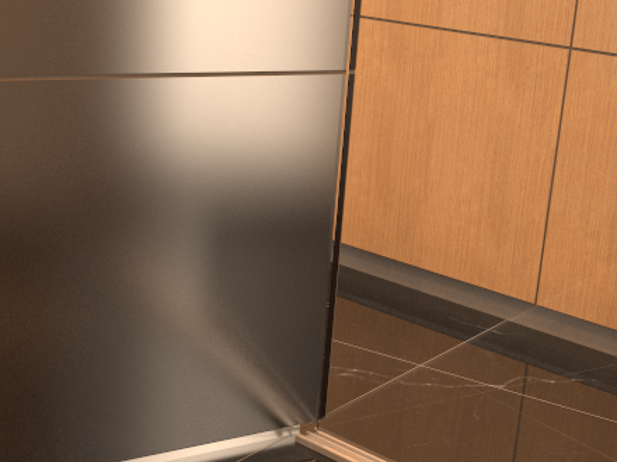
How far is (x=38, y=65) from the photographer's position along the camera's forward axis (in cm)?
247

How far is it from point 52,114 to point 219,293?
0.60 metres

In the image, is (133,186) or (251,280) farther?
(251,280)

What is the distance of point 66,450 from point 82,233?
1.63ft

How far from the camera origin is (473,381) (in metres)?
2.75

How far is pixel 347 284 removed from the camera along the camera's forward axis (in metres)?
2.99

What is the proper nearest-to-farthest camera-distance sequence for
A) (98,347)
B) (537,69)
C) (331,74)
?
(537,69) < (98,347) < (331,74)

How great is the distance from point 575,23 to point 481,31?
0.23 m

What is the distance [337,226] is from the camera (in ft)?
9.79

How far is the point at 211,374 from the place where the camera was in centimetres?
290

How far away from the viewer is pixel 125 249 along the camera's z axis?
2.69m

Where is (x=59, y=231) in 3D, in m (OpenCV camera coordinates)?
(-0.52, 0.00, 2.59)

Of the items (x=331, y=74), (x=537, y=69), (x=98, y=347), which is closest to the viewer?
(x=537, y=69)

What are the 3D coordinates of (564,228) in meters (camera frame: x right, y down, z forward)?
(0.52, 0.00, 2.54)

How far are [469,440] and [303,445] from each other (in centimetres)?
50

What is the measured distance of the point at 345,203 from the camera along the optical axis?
2955 mm

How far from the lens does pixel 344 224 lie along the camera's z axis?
2.97 m

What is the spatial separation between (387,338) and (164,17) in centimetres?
90

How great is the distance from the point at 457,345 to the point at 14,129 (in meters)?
1.06

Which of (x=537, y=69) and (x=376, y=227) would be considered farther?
(x=376, y=227)

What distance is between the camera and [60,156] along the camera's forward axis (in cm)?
255

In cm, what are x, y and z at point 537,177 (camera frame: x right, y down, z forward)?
(47, -11, 257)
